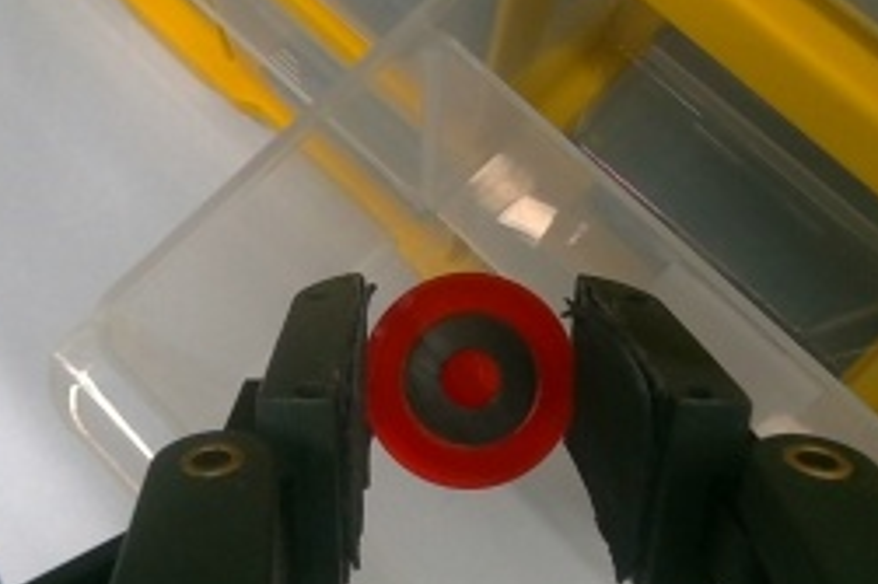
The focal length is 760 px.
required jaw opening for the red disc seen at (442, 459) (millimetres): 23
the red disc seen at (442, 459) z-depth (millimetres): 87
